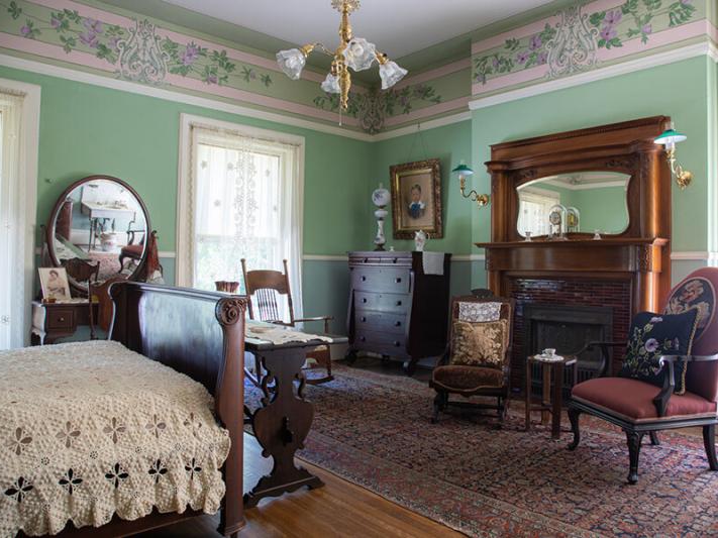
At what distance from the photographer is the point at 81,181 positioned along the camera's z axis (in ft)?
16.0

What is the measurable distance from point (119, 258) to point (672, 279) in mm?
4778

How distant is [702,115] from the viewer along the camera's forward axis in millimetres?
4232

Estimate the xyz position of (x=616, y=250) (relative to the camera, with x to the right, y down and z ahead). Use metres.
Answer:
(2.10, -0.15, 4.47)

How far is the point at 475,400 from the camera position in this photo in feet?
15.9

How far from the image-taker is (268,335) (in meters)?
3.02

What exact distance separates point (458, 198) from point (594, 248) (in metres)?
1.99

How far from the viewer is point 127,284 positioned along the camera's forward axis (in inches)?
139

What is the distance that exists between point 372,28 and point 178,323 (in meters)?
3.98

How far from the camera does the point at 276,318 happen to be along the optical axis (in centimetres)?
588

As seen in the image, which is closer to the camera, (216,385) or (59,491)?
(59,491)

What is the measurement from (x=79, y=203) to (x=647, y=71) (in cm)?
501

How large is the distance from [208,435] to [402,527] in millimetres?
1009

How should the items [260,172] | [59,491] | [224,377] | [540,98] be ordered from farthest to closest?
[260,172], [540,98], [224,377], [59,491]

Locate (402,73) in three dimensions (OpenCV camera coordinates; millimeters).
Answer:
(262, -1179, 3307)

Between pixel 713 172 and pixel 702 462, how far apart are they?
227 cm

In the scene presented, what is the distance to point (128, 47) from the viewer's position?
17.2 feet

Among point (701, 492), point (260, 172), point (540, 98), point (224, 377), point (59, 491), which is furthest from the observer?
point (260, 172)

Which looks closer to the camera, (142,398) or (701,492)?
(142,398)

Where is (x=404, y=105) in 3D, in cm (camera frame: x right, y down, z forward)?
(58, -208, 698)

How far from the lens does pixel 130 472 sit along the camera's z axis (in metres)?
2.09

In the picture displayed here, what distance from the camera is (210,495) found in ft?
7.44
